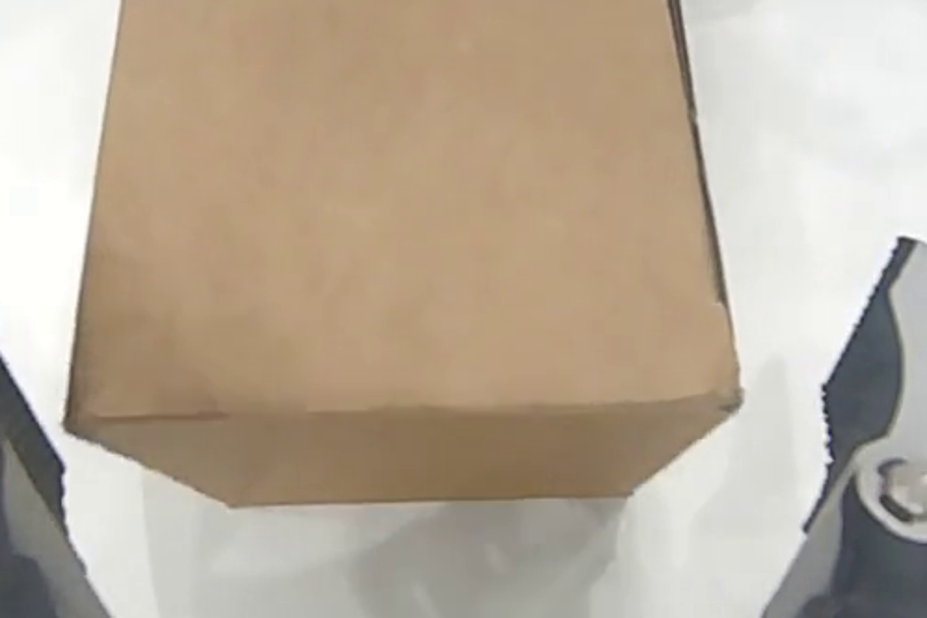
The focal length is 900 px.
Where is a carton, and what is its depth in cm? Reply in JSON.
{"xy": [412, 151], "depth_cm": 11.3}
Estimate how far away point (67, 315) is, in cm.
19.3
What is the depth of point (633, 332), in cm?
10.4
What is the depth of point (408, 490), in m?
0.155
